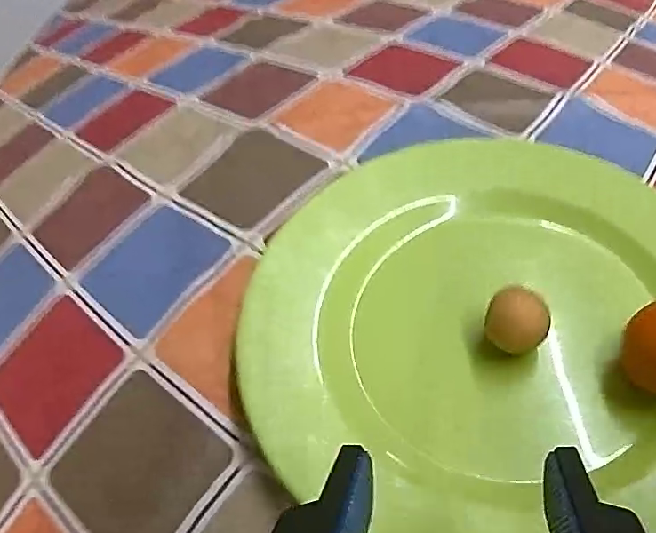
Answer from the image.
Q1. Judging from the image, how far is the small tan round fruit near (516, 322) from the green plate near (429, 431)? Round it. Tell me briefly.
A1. Roughly 5 cm.

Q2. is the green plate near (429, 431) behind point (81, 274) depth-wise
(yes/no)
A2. no

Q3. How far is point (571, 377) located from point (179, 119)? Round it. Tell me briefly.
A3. approx 31 cm

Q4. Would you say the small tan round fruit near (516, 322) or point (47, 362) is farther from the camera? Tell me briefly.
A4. I'd go with point (47, 362).

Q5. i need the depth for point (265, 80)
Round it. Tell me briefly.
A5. 39 cm.

